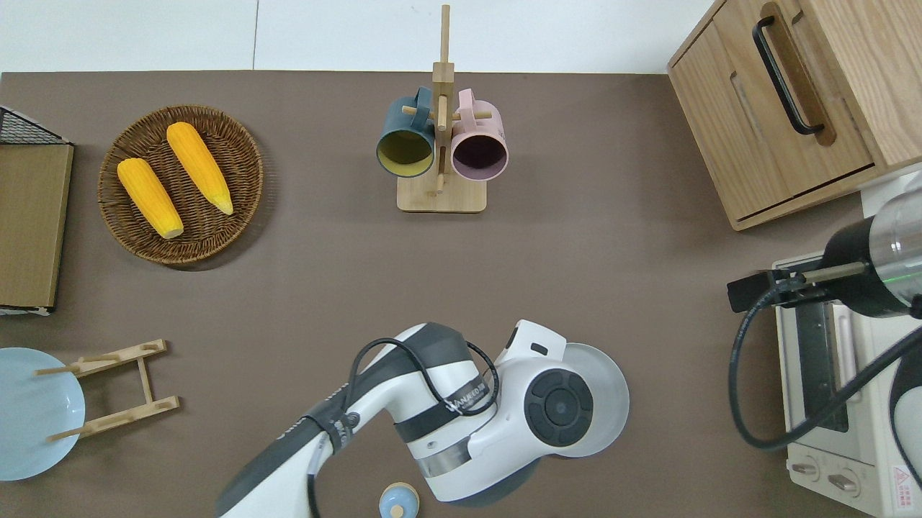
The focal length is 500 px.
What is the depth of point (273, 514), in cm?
36.6
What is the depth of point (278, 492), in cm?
37.5
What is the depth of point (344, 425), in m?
0.42
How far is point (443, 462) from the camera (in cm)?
45.8
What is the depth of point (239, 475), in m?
0.39
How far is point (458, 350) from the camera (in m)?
0.48
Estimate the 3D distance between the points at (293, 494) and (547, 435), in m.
0.21
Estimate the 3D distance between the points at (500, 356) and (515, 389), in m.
0.14
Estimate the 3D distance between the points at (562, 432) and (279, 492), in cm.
23.5
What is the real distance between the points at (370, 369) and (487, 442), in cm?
12.5
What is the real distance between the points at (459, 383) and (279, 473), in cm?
17.1
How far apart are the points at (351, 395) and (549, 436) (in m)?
0.18
